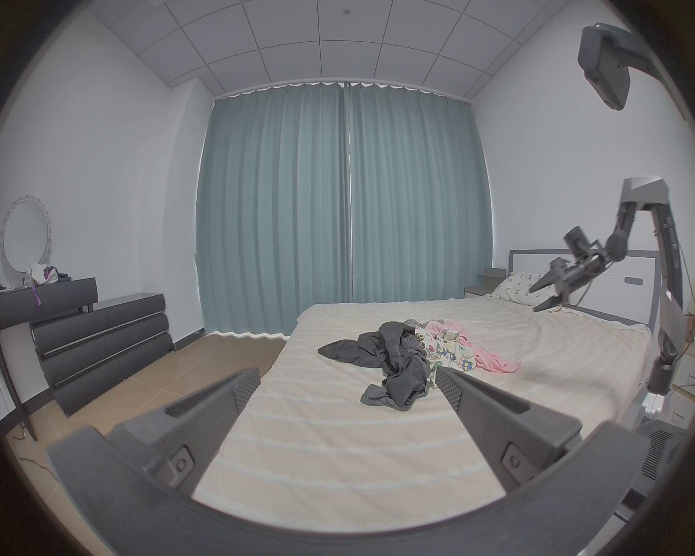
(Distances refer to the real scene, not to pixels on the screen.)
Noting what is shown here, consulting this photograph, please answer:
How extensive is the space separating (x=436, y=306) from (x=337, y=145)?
5.730ft

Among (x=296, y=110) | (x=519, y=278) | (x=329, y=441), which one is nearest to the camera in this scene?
(x=329, y=441)

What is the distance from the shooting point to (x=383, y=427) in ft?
1.10

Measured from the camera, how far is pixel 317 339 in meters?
0.82

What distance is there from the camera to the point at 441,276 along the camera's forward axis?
181.3 centimetres

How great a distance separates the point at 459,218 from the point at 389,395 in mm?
1995

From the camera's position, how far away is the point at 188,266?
1.57 metres

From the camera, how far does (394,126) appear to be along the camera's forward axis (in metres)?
1.65

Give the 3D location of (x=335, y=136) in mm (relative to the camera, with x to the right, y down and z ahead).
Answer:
(-105, -1443, 1631)

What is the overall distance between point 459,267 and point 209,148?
310.5 centimetres

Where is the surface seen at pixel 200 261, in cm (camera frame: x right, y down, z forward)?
(-155.5, -17.1, 169.4)

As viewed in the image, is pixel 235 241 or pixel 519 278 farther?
pixel 235 241

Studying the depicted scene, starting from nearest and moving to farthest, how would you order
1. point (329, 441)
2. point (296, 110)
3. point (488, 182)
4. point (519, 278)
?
1. point (329, 441)
2. point (519, 278)
3. point (296, 110)
4. point (488, 182)

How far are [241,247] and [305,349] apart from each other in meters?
1.44

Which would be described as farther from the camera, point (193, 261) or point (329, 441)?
point (193, 261)

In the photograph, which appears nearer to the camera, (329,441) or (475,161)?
(329,441)

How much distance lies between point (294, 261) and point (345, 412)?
1518 millimetres

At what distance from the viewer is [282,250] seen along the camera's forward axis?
1726 millimetres

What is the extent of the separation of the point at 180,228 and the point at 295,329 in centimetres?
162.1

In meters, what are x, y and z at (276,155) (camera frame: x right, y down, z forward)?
(-0.706, -1.240, 1.626)

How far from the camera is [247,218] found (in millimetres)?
1681

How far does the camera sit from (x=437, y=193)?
5.686 feet

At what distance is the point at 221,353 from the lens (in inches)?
56.99
